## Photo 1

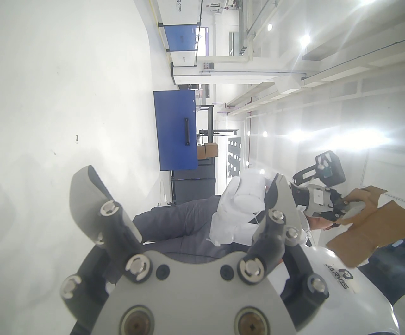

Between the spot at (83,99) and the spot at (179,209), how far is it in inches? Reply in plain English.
Straight line: 34.8 in.
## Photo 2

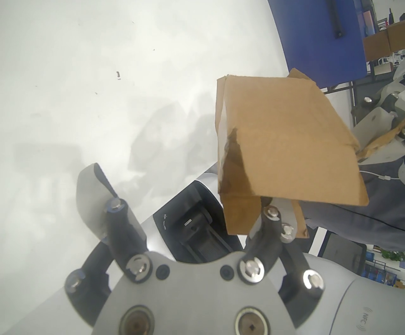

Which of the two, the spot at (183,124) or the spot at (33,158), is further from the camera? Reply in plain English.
The spot at (183,124) is farther.
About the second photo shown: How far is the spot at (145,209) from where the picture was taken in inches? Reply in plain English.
10.0 in from the camera.
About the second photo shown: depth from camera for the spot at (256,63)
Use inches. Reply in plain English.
About 15.5 in from the camera.
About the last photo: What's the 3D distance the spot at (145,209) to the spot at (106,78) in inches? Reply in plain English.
My estimate is 8.1 in.
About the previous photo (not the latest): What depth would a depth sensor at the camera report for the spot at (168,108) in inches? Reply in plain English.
I'd estimate 28.6 in.
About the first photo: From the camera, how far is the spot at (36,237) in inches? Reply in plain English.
I'd estimate 5.2 in.
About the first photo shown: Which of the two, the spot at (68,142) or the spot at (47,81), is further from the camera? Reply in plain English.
It would be the spot at (68,142).
